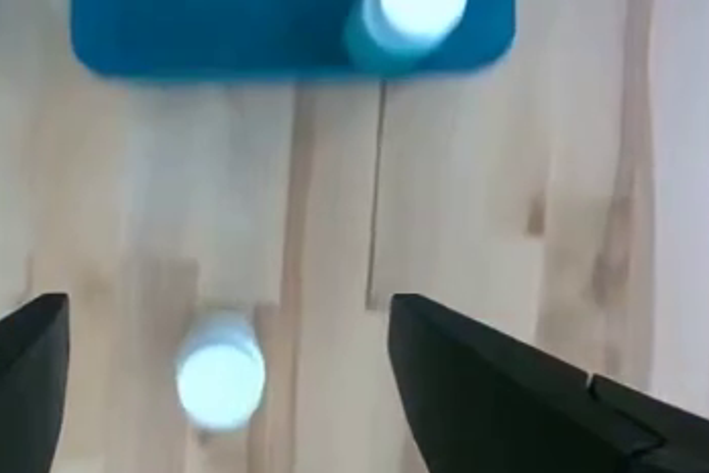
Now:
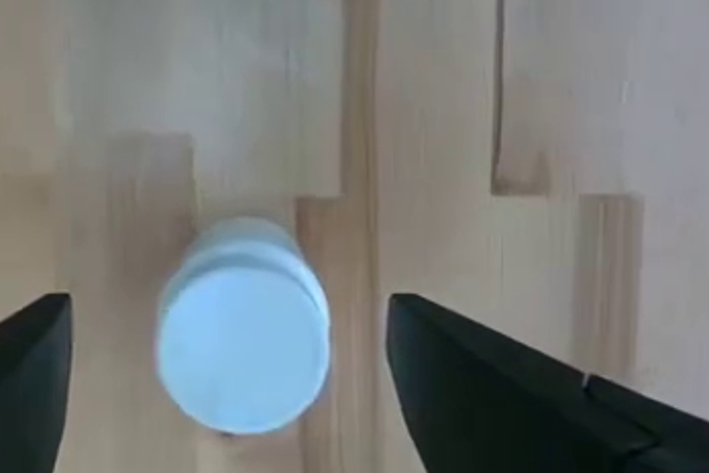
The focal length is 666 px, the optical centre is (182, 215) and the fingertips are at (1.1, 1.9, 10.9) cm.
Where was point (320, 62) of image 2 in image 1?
[273, 225]
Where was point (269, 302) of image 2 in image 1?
[236, 366]
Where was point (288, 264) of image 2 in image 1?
[246, 342]
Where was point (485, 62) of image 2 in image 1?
[365, 235]
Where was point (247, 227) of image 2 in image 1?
[226, 316]
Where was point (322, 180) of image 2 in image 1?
[270, 294]
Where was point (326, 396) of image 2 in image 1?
[263, 419]
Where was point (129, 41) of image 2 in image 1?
[165, 202]
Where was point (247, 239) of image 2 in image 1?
[225, 324]
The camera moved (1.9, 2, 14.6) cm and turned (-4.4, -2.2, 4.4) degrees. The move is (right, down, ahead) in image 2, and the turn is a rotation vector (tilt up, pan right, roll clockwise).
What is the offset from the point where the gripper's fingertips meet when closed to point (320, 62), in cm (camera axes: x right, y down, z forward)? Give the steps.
Same point in image 1: (273, 225)
Lens distortion: small
Corrected for the turn = (273, 225) rotated by (4.4, 2.2, -4.4) degrees = (298, 166)
Parallax in y = 166 - 62 = 104 px
Pixels from centre = 166 - 215 = -49 px
Depth = (focal length * move down - pixels from centre * move ahead) / parallax = (666 * 2 - (-49) * 14.6) / 104 = (1332 - (-715.4)) / 104 = 2047.4 / 104 = 19.7 cm
Right of the camera = (x - centre x) * depth / focal length = (320 - 182) * 19.7 / 666 = 4.1 cm
Down from the camera = (y - centre y) * depth / focal length = (62 - 215) * 19.7 / 666 = -4.5 cm
From the fingertips = (right, down, depth) - fingertips = (4.1, -4.5, 19.7) - (1.1, 1.9, 10.9) = (3.0, -6.4, 8.8) cm
Between the fingers? no
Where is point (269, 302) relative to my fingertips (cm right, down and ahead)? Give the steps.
Same point in image 1: (236, 366)
Lens distortion: small
Corrected for the turn = (236, 366) rotated by (4.4, 2.2, -4.4) degrees = (270, 308)
Parallax in y = 308 - 302 = 6 px, too small to triangulate
Estimated depth ≈ 13.3 cm
Right of the camera = (x - centre x) * depth / focal length = (269 - 182) * 13.3 / 666 = 1.7 cm
Down from the camera = (y - centre y) * depth / focal length = (302 - 215) * 13.3 / 666 = 1.7 cm
From the fingertips = (right, down, depth) - fingertips = (1.7, 1.7, 13.3) - (1.1, 1.9, 10.9) = (0.6, -0.2, 2.4) cm
Between the fingers? no
